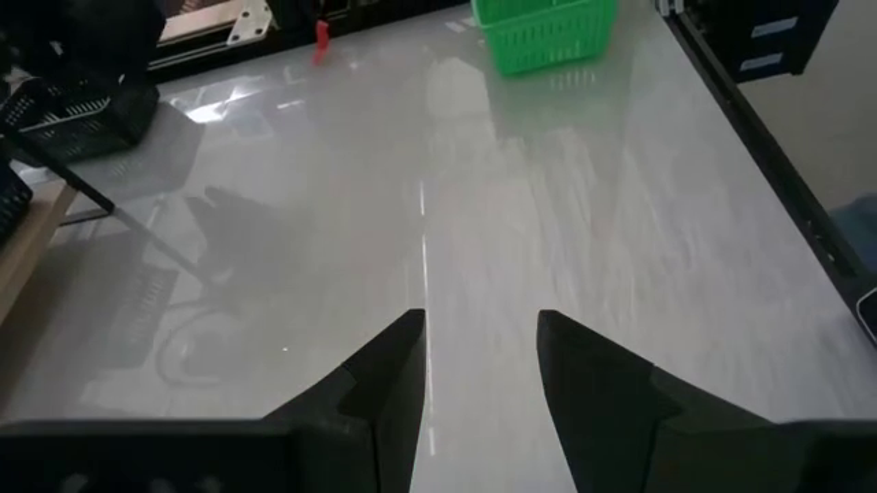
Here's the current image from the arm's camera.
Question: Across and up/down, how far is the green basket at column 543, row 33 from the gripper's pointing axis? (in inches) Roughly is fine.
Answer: The sideways and vertical offset from the gripper's axis to the green basket at column 543, row 33 is 3 in right and 4 in up.

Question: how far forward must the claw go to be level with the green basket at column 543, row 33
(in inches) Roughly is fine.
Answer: In the pointing direction, the distance still to close between the jaws and the green basket is 11 in.

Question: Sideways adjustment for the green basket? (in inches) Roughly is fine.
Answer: I need to move sideways to line up with the green basket, and the move is 3 in right.

